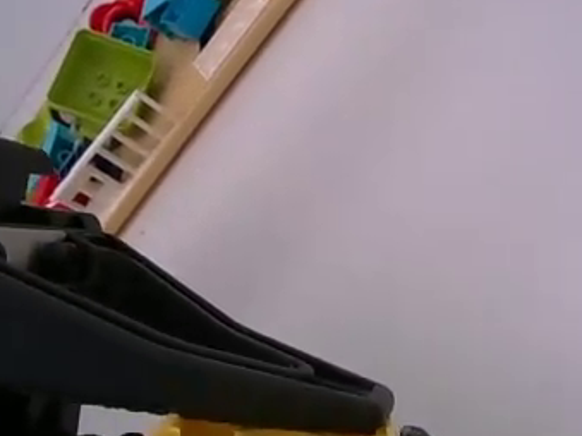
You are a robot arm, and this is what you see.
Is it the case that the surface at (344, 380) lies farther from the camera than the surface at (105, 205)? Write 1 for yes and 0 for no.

0

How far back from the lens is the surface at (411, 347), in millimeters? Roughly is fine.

Approx. 257 mm

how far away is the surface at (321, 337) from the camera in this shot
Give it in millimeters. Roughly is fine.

Approx. 291 mm

